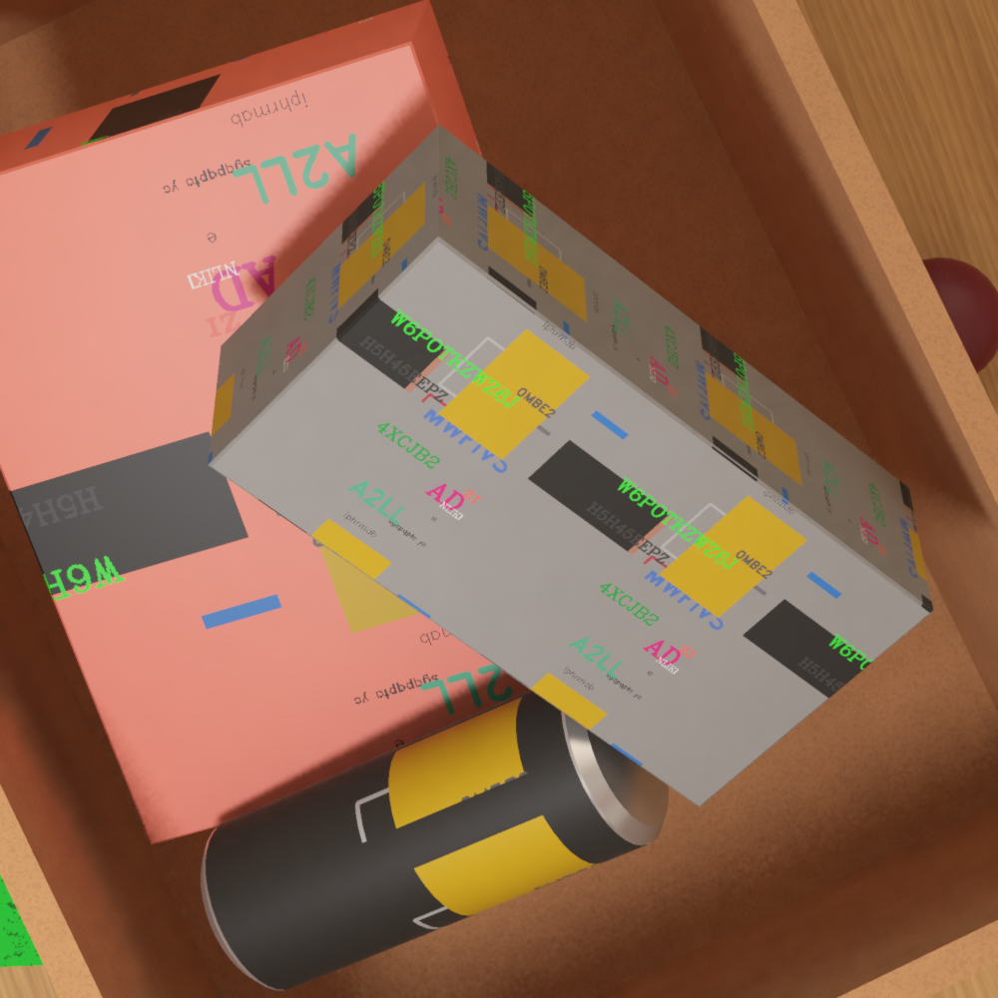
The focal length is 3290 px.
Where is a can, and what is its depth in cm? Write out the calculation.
Pixel: (422, 840)
Endpoints: (208, 921), (622, 753)
Size in pixels = sqrt((622 - 208)^2 + (921 - 753)^2) = 447 px
Actual size: about 13.4 cm
Distance = focal length * actual size / size in pixels = 3290 * 13.4 / 447 = 98.6 cm
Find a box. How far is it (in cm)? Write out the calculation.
Pixel: (567, 472)
Endpoints: (293, 271), (835, 691)
Size in pixels = sqrt((835 - 293)^2 + (691 - 271)^2) = 686 px
Actual size: about 18.6 cm
Distance = focal length * actual size / size in pixels = 3290 * 18.6 / 686 = 89.2 cm
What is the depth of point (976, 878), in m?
0.983
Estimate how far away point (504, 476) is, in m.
0.858
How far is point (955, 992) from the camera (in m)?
1.119
